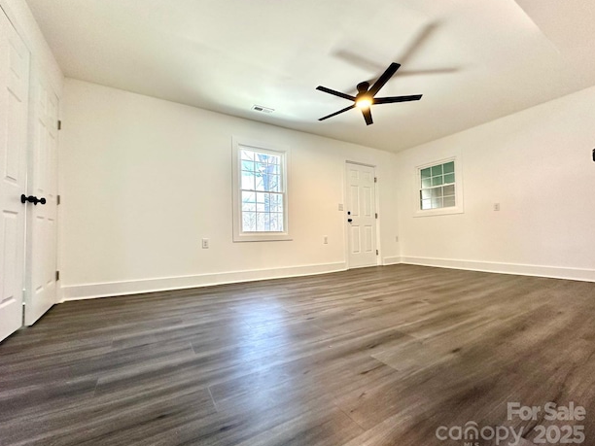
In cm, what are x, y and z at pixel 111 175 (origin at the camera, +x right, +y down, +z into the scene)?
(-227, -58, 308)

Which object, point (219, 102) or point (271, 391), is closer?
point (271, 391)

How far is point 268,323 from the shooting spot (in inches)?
78.7

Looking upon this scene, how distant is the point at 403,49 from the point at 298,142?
7.46 feet

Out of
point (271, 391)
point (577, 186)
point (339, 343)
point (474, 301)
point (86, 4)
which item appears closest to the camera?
point (271, 391)

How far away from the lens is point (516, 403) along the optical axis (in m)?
1.02

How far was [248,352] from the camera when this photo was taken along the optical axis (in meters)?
1.51

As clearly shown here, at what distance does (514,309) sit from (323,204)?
3.08 metres

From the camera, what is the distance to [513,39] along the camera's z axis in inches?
96.0

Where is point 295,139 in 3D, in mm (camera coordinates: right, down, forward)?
(-44, -1478, 4497)

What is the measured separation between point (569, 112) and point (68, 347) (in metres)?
6.03

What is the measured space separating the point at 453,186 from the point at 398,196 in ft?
3.95

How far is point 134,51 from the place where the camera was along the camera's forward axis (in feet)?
8.31

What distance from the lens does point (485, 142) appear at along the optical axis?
4.42 meters

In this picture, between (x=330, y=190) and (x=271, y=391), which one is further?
(x=330, y=190)

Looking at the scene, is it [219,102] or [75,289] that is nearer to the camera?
[75,289]

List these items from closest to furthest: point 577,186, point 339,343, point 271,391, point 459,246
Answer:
1. point 271,391
2. point 339,343
3. point 577,186
4. point 459,246

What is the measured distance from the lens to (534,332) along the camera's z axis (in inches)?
68.0

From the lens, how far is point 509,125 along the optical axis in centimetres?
412

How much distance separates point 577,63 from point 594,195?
5.56 ft

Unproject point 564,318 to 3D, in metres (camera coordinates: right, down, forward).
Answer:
(2.11, 0.75, 2.00)

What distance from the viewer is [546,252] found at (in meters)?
3.73

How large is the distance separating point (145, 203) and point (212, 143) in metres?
1.25
